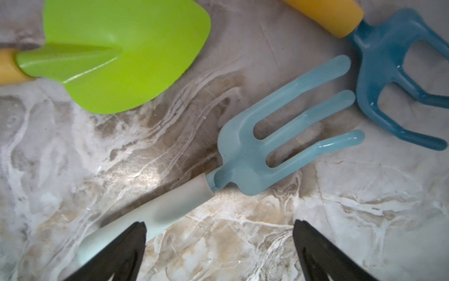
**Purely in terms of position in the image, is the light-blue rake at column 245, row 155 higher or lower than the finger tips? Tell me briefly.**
The light-blue rake at column 245, row 155 is higher in the image.

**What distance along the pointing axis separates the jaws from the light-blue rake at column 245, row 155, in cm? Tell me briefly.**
Roughly 4 cm ahead of the tips.

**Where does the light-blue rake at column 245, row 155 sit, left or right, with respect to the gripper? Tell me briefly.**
I'd say right.

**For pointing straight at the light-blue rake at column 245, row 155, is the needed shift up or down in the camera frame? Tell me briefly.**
Up, in the image.

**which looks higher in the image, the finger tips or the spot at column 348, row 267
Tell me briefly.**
The finger tips are higher in the image.

